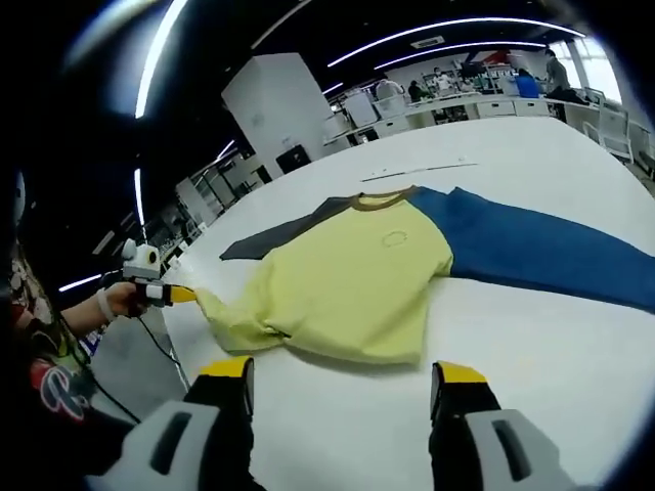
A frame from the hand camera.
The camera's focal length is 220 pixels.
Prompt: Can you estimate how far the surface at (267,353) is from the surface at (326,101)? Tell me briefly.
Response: approx 372.0 cm

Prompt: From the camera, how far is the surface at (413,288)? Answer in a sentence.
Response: The surface at (413,288) sits about 17.8 cm away.

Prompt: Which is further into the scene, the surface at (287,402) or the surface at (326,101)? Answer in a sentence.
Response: My answer is the surface at (326,101).

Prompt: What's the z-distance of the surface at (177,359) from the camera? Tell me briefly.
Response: Approximately 29.6 cm.

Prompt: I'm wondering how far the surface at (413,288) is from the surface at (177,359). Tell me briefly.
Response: Roughly 42.6 cm in a straight line.

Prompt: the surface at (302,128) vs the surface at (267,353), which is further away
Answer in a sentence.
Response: The surface at (302,128) sits farther back.

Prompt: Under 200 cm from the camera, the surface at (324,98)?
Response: no

